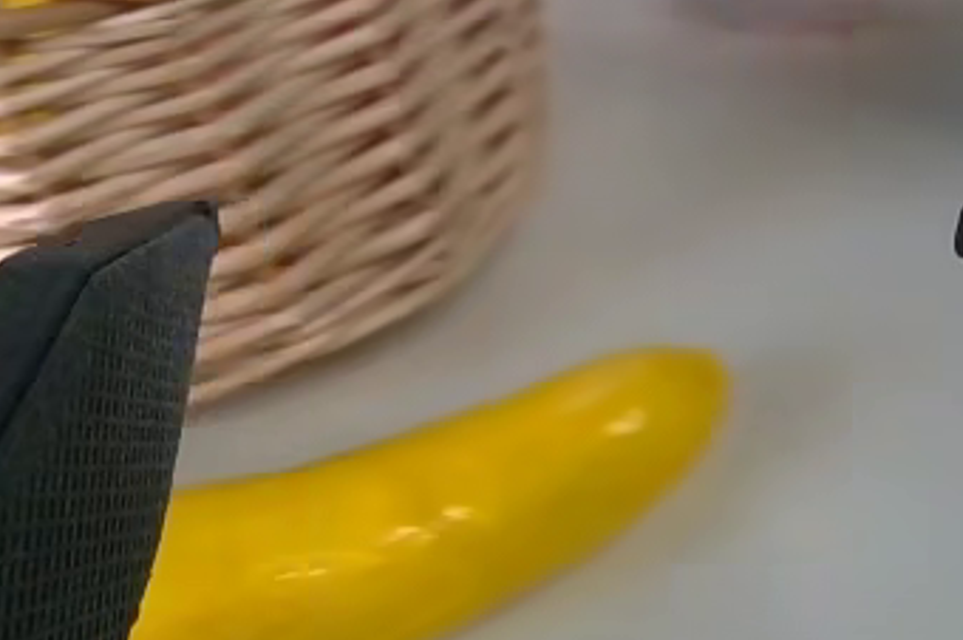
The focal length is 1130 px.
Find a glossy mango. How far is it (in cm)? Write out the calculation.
Location: (298, 579)
Edges: (393, 439), (452, 628)
Size in the image = √((452 − 393)² + (628 − 439)²) = 198 px
Real size ≈ 3.2 cm
Distance = focal length × real size / size in the image = 1130 × 3.2 / 198 = 18.3 cm
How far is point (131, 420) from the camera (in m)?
0.083
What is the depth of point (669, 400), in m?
0.206
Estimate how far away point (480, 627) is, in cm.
19.0
